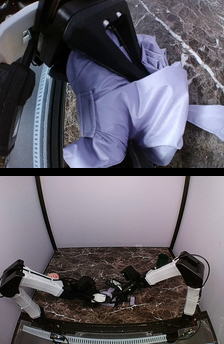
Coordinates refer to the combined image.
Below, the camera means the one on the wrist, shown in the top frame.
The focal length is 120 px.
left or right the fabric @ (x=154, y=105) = Right
